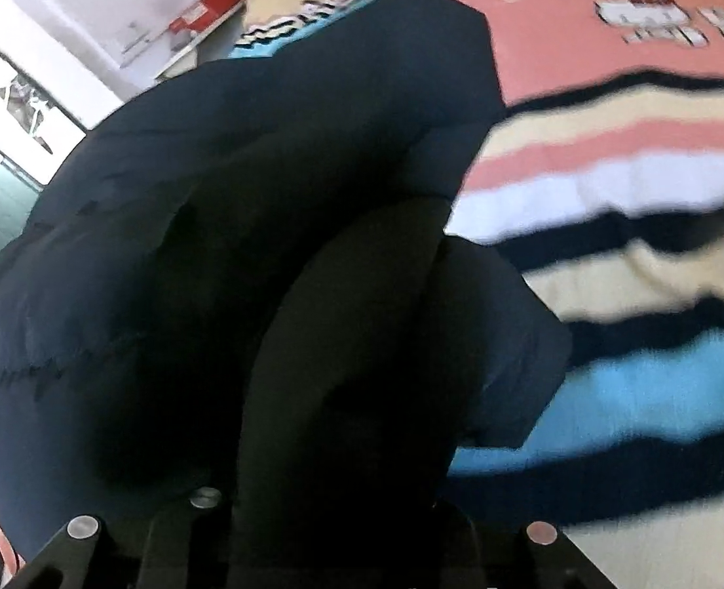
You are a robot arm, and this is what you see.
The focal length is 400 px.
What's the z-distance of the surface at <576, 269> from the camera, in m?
0.220 meters.

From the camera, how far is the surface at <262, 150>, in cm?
11.3 centimeters.

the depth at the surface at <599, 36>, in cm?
32.6 centimeters.

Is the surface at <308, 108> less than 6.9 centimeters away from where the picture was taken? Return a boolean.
False

